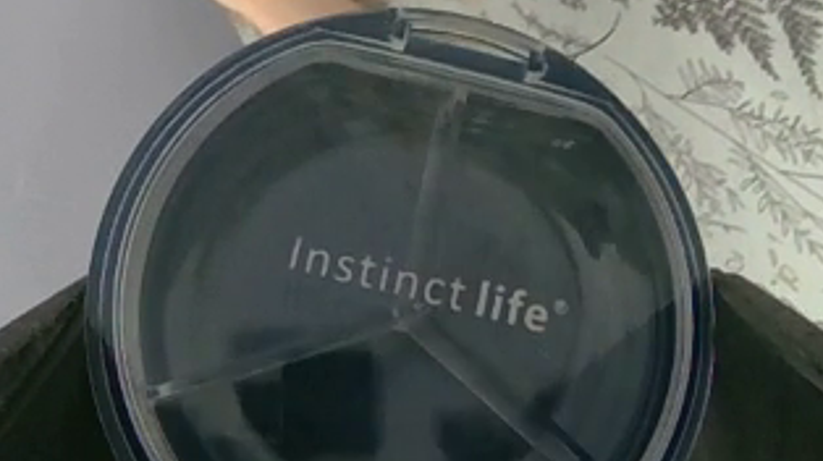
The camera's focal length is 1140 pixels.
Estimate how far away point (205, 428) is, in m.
0.131
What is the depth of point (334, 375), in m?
0.134
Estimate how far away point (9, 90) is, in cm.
63.7
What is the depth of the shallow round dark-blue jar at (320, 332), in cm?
13.1
